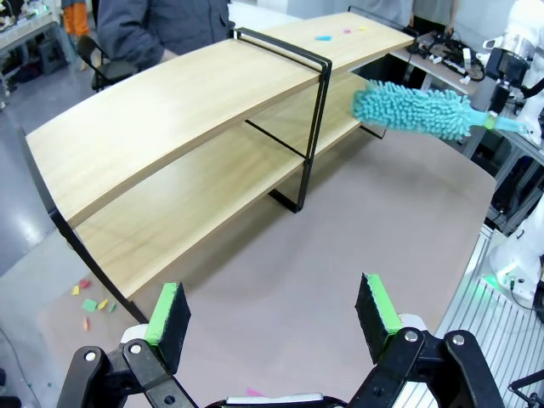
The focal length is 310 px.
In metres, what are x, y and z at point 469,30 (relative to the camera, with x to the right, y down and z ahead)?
(2.076, -1.871, 2.368)

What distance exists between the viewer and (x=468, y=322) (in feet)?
2.22

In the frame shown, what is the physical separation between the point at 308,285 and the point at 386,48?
507 mm

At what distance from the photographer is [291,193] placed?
733 millimetres

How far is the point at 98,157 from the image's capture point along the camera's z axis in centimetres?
29.7

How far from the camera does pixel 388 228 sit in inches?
27.08

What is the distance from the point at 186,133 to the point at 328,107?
0.46m

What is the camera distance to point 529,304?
70.3cm

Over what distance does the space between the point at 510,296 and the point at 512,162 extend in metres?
1.12

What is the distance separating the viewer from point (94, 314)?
509 mm

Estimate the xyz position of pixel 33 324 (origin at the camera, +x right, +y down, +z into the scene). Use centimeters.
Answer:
(-109.9, 53.4, 104.5)

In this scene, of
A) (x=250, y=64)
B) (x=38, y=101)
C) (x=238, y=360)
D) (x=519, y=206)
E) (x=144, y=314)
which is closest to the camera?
(x=250, y=64)

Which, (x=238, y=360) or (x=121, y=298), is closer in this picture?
(x=121, y=298)

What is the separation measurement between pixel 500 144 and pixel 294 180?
2.01 meters

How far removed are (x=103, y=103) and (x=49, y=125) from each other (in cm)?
8.4

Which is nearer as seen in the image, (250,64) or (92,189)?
(92,189)

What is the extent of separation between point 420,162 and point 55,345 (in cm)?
103.4

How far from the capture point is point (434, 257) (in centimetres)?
64.1

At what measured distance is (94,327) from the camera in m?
0.49

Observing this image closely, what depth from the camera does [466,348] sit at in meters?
0.08

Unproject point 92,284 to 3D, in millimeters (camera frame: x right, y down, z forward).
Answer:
(-370, 156, 548)

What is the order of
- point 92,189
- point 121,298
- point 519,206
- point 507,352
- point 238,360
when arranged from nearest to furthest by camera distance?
1. point 92,189
2. point 121,298
3. point 238,360
4. point 507,352
5. point 519,206
